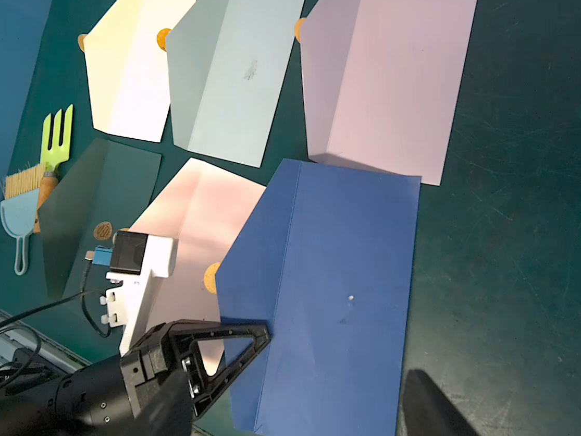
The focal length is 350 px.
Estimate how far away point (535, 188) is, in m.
0.276
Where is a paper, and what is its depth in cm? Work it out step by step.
Position in the image: (386, 29)
Endpoints: (301, 28), (464, 60)
Span in pixels = √((464 − 301)² + (60 − 28)²) = 166 px
Physical span ≈ 15.5 cm
Distance = focal length × physical span ÷ span in pixels = 350 × 15.5 ÷ 166 = 32.7 cm
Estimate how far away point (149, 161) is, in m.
0.466
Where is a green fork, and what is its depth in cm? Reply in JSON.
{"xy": [56, 135], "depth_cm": 56.9}
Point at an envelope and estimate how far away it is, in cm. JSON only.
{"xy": [202, 207], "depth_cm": 41.5}
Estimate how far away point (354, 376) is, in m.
0.305
